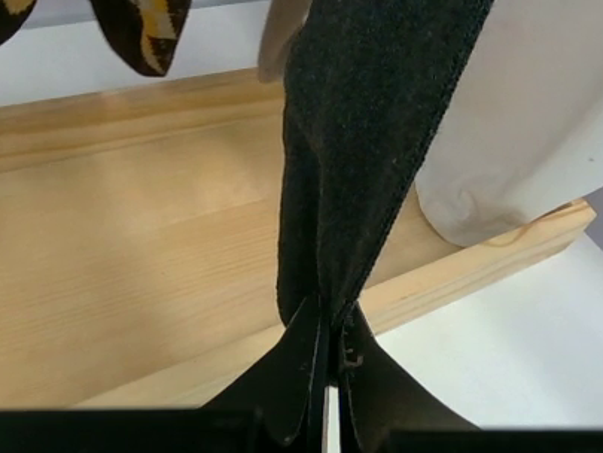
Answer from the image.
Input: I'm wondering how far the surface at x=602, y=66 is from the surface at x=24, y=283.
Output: 39 cm
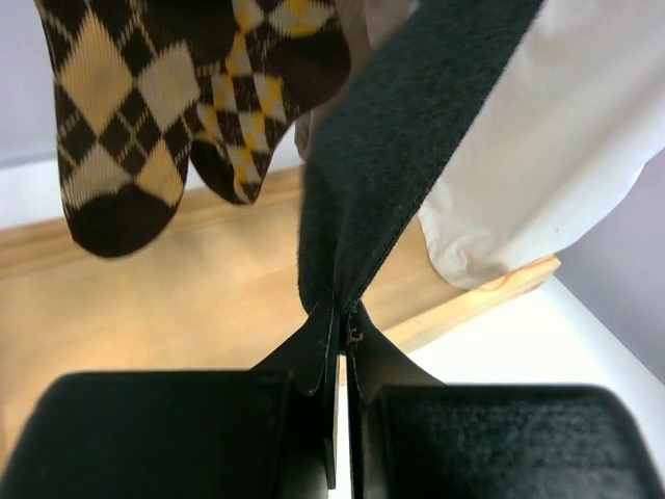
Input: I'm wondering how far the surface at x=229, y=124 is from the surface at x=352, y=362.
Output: 25 cm
